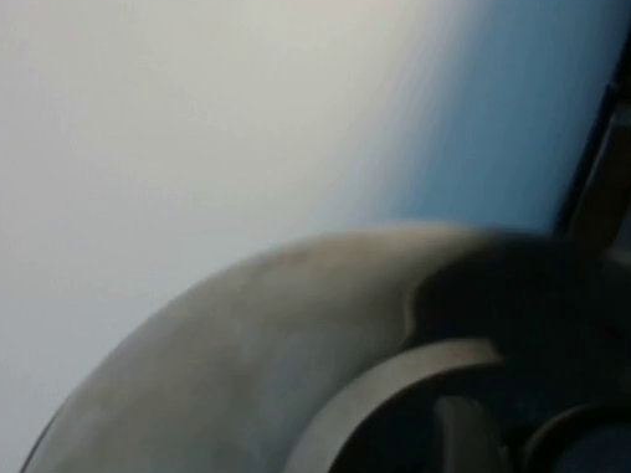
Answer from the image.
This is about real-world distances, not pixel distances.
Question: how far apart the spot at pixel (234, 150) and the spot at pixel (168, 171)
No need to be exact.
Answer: 0.05 meters

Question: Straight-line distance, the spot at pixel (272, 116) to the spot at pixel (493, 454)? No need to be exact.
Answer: 0.51 meters

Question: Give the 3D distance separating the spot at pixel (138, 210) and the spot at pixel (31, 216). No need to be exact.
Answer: 0.08 meters

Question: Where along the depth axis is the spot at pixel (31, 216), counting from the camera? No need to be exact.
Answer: 0.54 meters

